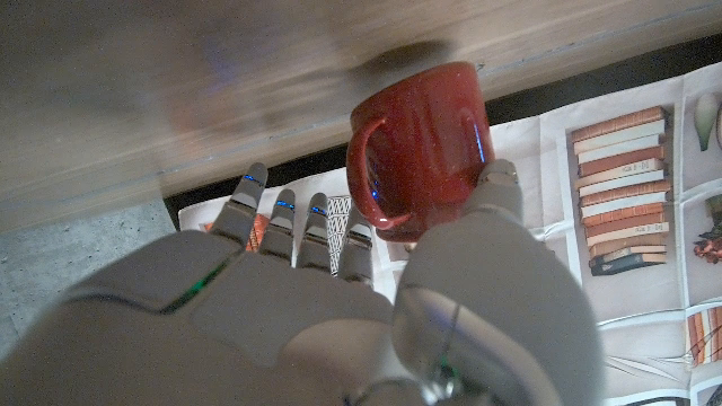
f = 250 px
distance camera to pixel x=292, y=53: 10.3 cm
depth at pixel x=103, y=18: 6.2 cm
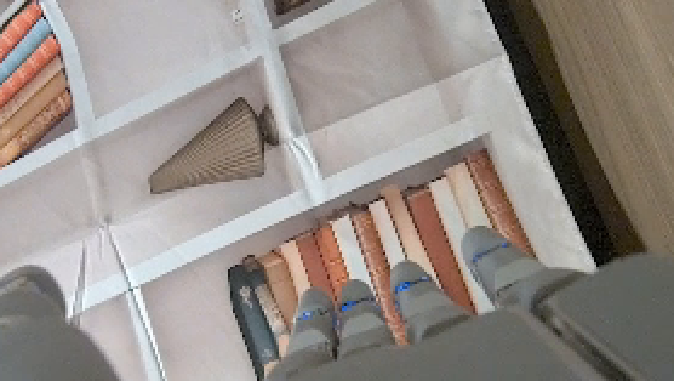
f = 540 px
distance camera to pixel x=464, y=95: 48.3 cm
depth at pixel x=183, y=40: 53.8 cm
